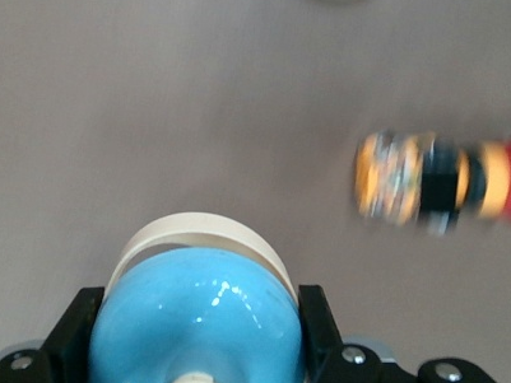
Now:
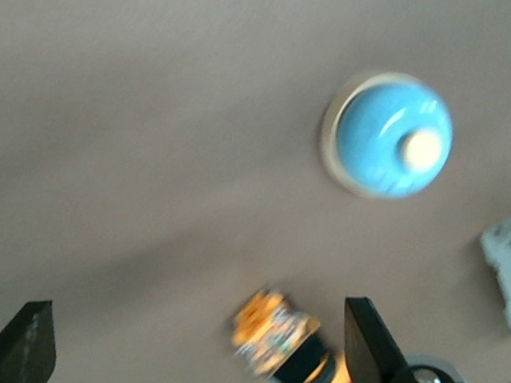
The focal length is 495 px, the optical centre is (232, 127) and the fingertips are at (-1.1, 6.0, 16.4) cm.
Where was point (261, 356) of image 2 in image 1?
[394, 204]
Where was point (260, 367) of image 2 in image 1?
[401, 214]
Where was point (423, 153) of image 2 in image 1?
out of view
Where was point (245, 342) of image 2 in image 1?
[366, 203]
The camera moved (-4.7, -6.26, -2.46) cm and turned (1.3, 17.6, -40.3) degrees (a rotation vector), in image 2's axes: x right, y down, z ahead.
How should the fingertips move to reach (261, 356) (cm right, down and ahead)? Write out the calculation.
Same point in image 1: (394, 204)
Lens distortion: small
Corrected for the turn = (394, 204) rotated by (-1.3, -17.6, 40.3) degrees = (160, 246)
Parallax in y = 246 - 356 = -110 px
Pixels from centre = 246 - 127 = 119 px
Depth = (focal length × move down - pixels from centre × move ahead) / parallax = (495 × (-6.26) - 119 × (-2.46)) / (-110) = (-3098.7 - (-292.74)) / (-110) = -2805.96 / (-110) = 25.5 cm
Right of the camera = (x - centre x) × depth / focal length = (261 - 232) × 25.5 / 495 = 1.5 cm
Down from the camera = (y - centre y) × depth / focal length = (356 - 127) × 25.5 / 495 = 11.8 cm
Offset = (right, down, depth) - fingertips = (1.5, 11.8, 25.5) - (-1.1, 6.0, 16.4) = (2.6, 5.8, 9.1) cm
Would closing now pinch that exact spot? no
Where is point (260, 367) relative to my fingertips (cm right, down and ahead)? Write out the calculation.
Same point in image 1: (401, 214)
Lens distortion: small
Corrected for the turn = (401, 214) rotated by (-1.3, -17.6, 40.3) degrees = (159, 258)
Parallax in y = 258 - 367 = -109 px
Pixels from centre = 258 - 127 = 131 px
Depth = (focal length × move down - pixels from centre × move ahead) / parallax = (495 × (-6.26) - 131 × (-2.46)) / (-109) = (-3098.7 - (-322.26)) / (-109) = -2776.44 / (-109) = 25.5 cm
Right of the camera = (x - centre x) × depth / focal length = (260 - 232) × 25.5 / 495 = 1.4 cm
Down from the camera = (y - centre y) × depth / focal length = (367 - 127) × 25.5 / 495 = 12.4 cm
Offset = (right, down, depth) - fingertips = (1.4, 12.4, 25.5) - (-1.1, 6.0, 16.4) = (2.5, 6.4, 9.1) cm
Would closing now pinch that exact spot? no
